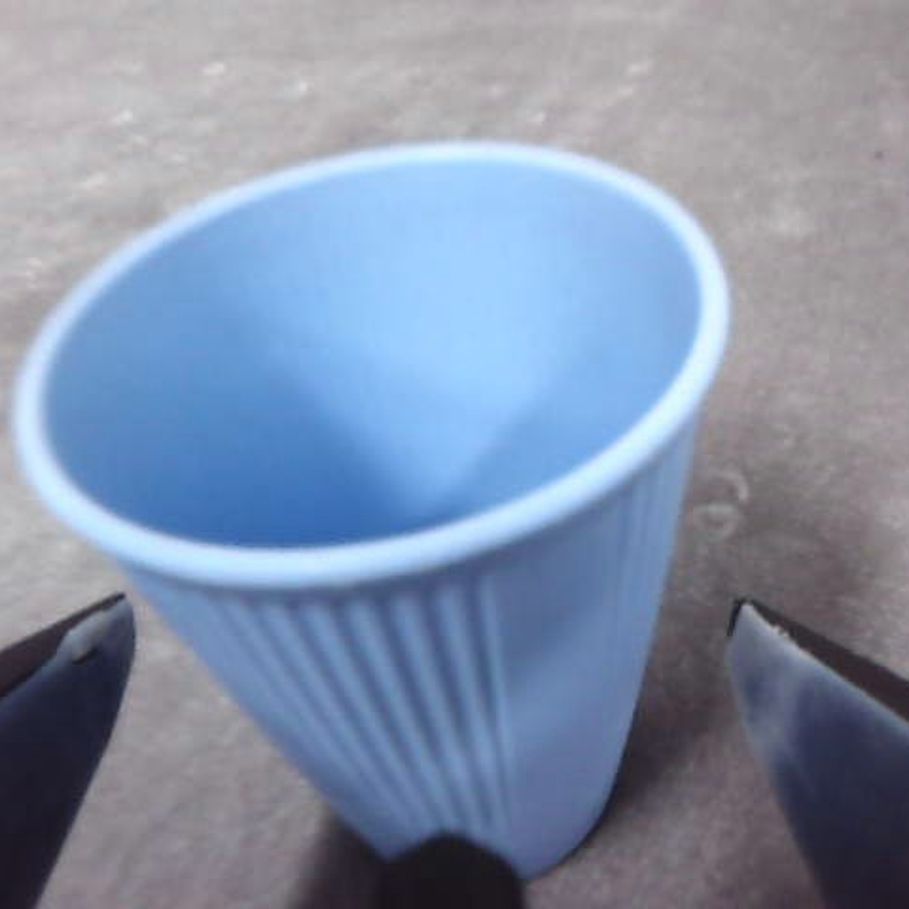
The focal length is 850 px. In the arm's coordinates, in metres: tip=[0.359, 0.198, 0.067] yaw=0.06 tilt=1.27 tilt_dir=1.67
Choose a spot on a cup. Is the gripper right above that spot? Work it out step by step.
Cup: at (368, 411)
Going straight down, the gripper lands at: (465, 793)
Error right in the picture: about -0.011 m
Error up in the picture: about 0.039 m
Picture right, in the arm's axes = (cos(yaw), sin(yaw)) = (cos(0.06), sin(0.06)) = (0.998, 0.060)
Picture up, in the arm's axes = (-sin(yaw), cos(yaw)) = (-0.060, 0.998)
Move = error right * picture right + error up * picture up = -0.011 * (0.998, 0.060) + 0.039 * (-0.060, 0.998) = (-0.013, 0.038) m
Target = tip + move = (0.359, 0.198) + (-0.013, 0.038) = (0.346, 0.236) m
Distance to move = sqrt((-0.013)^2 + 0.038^2) = 0.040 m
Lined up (within 0.02 m)? 0.040 >= 0.02, so no
